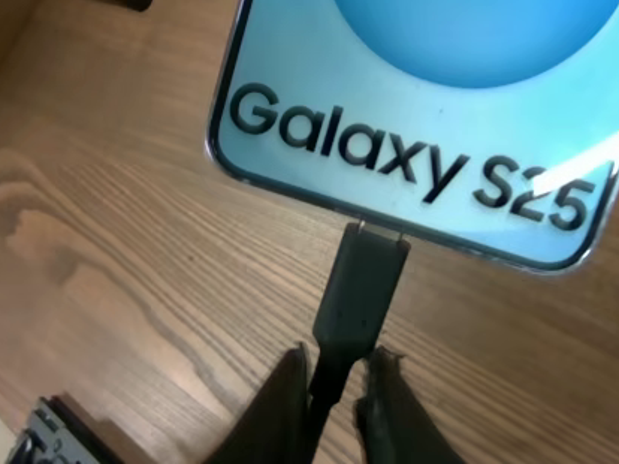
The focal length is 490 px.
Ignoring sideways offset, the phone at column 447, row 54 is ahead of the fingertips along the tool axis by 1.0 cm.
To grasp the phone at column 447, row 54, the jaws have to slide right.
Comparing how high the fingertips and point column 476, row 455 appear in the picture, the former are higher.
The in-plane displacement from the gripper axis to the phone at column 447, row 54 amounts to 1.8 cm to the right and 5.9 cm up.
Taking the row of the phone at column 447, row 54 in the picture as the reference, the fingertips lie below it.
